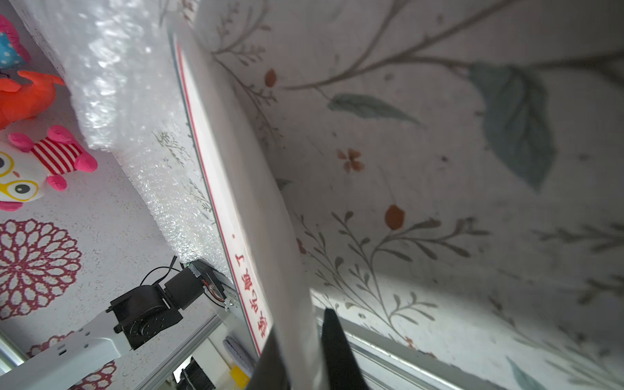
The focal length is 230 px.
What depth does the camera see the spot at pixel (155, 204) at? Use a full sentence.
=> The spot at pixel (155, 204) appears at a camera distance of 36.8 cm.
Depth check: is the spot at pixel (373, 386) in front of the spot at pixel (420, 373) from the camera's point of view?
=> nope
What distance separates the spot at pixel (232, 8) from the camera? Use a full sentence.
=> The distance from the camera to the spot at pixel (232, 8) comes out to 8.7 cm.
